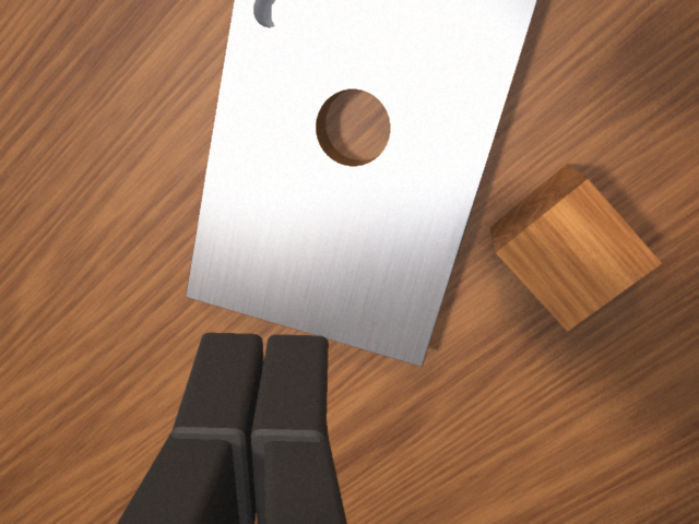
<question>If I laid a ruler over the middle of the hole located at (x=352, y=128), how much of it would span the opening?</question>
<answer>Roughly 2.5 cm.</answer>
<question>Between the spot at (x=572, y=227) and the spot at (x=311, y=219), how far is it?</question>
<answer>Roughly 8.6 cm.</answer>
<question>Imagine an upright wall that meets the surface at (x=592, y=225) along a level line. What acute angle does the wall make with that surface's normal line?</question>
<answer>Roughly 0°.</answer>
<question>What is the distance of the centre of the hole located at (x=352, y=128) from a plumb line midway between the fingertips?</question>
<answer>Roughly 3.1 cm.</answer>
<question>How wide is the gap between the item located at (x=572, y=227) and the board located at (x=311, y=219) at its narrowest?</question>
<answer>Roughly 0.9 cm.</answer>
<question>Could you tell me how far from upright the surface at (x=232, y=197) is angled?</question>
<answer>Roughly 90°.</answer>
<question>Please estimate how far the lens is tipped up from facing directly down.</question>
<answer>Roughly 19°.</answer>
